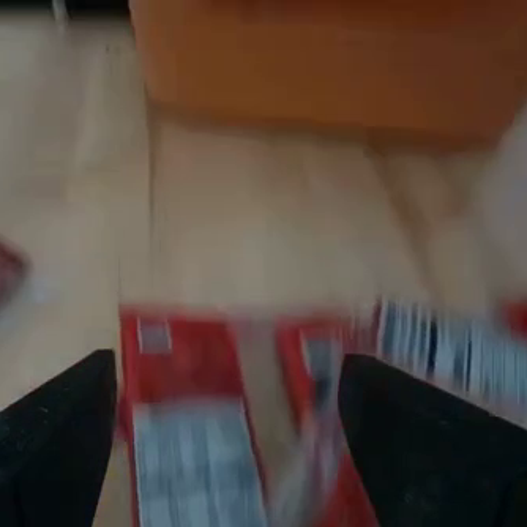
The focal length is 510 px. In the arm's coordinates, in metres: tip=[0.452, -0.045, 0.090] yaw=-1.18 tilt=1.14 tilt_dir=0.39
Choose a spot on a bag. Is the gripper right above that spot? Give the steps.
Bag: at (186, 458)
Spot straight below the gripper: (224, 492)
Gap right in the image: about -0.011 m
Gap up in the image: about 0.010 m
Image right, in the arm's axes = (cos(yaw), sin(yaw)) = (cos(-1.18), sin(-1.18)) = (0.381, -0.925)
Image up, in the arm's axes = (-sin(yaw), cos(yaw)) = (0.925, 0.381)
Move = gap right * image right + gap up * image up = -0.011 * (0.381, -0.925) + 0.010 * (0.925, 0.381) = (0.005, 0.014) m
New position = tip + move = (0.452, -0.045) + (0.005, 0.014) = (0.457, -0.031) m
Length of the move = sqrt(0.005^2 + 0.014^2) = 0.015 m
Lined up (within 0.02 m)? 0.015 < 0.02, so yes
